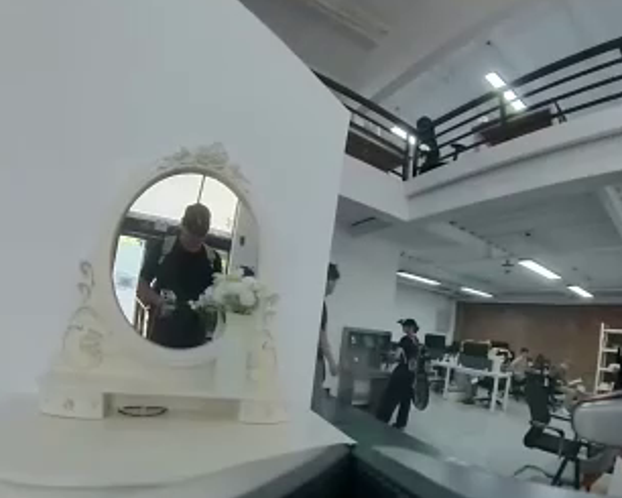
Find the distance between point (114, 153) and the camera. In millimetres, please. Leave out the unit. 861
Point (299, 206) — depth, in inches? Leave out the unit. 44.4
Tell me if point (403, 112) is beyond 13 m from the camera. No.
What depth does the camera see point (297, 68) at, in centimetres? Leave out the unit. 122.9
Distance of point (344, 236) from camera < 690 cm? Yes.
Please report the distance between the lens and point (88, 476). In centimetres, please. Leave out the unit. 40.6
